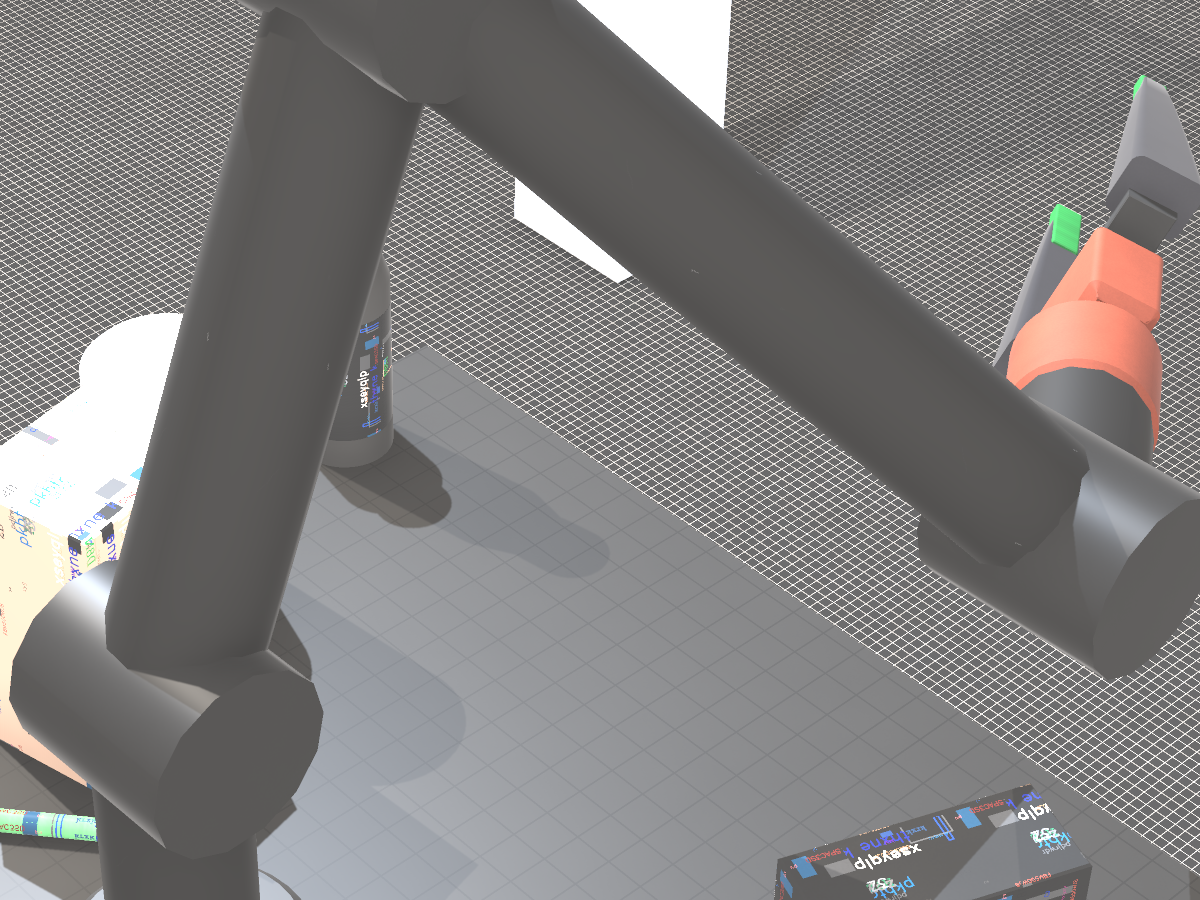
Q1. The spot at x=41, y=447 is how far from the camera?
A1. 3.6 ft.

Q2. The spot at x=1071, y=203 is how far from the camera?
A2. 10.3 ft.

Q3. The spot at x=84, y=159 is how far from the camera?
A3. 10.4 ft.

Q4. The spot at x=779, y=414 is how far from the camera?
A4. 9.3 ft.

Q5. The spot at x=606, y=267 is how far from the camera?
A5. 9.9 ft.

Q6. The spot at x=965, y=569 is how far from the camera?
A6. 3.3 ft.

Q7. Compute the depth of the spot at x=652, y=45 in camera coordinates.
A7. 9.4 ft.

